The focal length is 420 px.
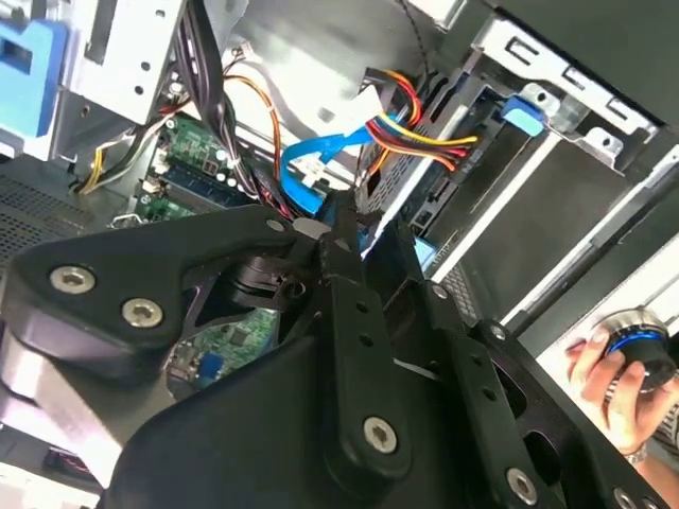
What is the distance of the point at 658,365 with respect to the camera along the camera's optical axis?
38.7cm

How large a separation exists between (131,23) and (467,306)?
225 mm

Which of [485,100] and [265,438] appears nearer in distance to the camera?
[265,438]

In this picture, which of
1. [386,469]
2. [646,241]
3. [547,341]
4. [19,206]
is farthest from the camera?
[19,206]

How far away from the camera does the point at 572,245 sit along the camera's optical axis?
0.19 metres

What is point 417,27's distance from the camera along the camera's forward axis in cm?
29.2

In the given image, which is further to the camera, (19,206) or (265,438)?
(19,206)

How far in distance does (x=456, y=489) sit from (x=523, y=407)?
0.04 metres

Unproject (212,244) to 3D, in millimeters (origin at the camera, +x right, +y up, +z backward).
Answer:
(-27, 2, -92)

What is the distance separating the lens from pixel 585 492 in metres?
0.08

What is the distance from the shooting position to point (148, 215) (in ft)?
1.17

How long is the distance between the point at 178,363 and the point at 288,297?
363 millimetres

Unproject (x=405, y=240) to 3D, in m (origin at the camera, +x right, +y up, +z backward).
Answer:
(0.024, 0.004, -0.146)

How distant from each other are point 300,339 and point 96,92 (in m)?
0.15

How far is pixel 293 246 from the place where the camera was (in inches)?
4.58

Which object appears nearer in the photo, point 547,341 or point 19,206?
point 547,341

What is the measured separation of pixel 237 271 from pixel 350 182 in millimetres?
254

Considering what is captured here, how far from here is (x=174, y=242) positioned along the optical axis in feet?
0.28

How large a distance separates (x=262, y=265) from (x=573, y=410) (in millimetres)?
82

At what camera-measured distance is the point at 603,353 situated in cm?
40.7

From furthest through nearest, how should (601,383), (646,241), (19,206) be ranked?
1. (601,383)
2. (19,206)
3. (646,241)

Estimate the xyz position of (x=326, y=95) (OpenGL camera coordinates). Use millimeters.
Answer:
(-8, 119, -319)

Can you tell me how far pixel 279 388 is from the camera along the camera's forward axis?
0.07m
